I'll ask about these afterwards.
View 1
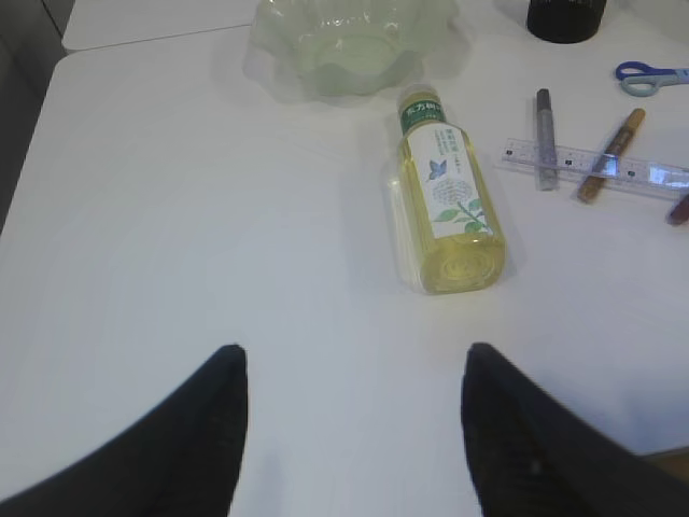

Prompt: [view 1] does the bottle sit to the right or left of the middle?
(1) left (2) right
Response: (2)

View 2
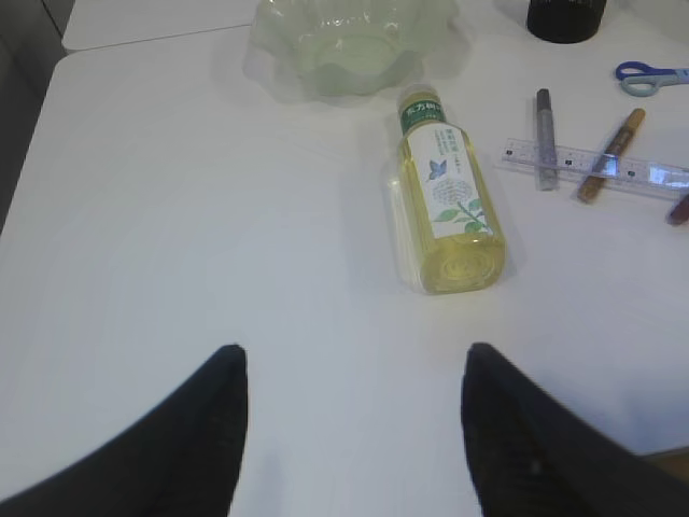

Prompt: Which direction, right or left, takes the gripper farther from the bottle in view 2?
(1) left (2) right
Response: (1)

